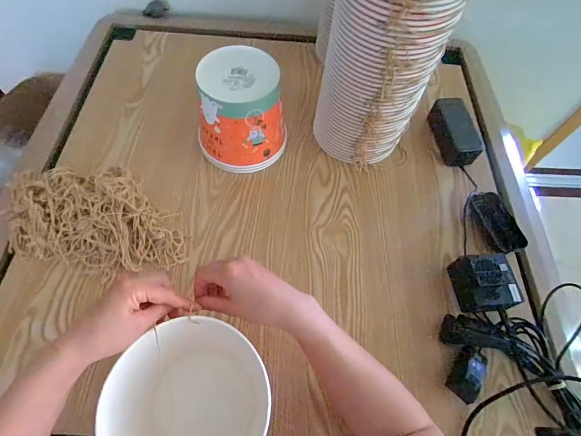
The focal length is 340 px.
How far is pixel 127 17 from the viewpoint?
82.7 centimetres

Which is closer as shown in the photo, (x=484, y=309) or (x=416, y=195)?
(x=484, y=309)

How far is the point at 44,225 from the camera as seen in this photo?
1.629 feet

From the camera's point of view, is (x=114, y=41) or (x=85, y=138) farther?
(x=114, y=41)

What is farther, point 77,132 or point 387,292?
point 77,132

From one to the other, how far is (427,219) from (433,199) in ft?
0.148

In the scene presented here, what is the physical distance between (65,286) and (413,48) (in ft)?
1.920

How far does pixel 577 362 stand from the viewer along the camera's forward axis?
510 mm

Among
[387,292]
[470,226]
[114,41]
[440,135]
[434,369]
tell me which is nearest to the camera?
[434,369]

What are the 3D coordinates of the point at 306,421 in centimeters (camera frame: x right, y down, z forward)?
(2.0, 26.3, 44.3)

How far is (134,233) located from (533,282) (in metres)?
0.631

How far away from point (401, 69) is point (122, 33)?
2.186ft

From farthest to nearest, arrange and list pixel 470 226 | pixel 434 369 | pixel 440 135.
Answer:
pixel 440 135 > pixel 470 226 > pixel 434 369

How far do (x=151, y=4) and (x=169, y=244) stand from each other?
684mm

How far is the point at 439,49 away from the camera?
1.520ft

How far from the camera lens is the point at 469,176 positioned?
2.076ft

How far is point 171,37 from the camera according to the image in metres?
0.782

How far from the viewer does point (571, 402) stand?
0.458m

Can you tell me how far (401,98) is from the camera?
1.664ft

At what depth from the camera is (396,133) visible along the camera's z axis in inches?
23.25

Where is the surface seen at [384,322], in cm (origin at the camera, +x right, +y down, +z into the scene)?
(13.8, 15.2, 50.7)

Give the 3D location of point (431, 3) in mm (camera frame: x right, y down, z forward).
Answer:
(158, -242, 391)

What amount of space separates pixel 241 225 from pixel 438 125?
434 millimetres
